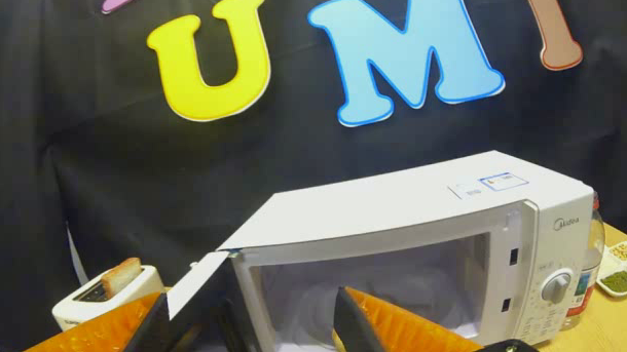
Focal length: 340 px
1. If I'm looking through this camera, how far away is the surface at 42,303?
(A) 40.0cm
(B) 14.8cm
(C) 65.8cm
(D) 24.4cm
(C) 65.8cm
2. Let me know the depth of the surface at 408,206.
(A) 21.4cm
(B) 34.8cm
(B) 34.8cm
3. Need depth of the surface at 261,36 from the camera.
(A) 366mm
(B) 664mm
(B) 664mm
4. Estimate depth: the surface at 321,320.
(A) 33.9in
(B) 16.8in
(B) 16.8in
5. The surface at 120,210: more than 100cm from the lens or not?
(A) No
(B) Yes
(A) No
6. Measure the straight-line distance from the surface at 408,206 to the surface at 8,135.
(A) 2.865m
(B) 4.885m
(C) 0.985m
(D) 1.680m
(C) 0.985m
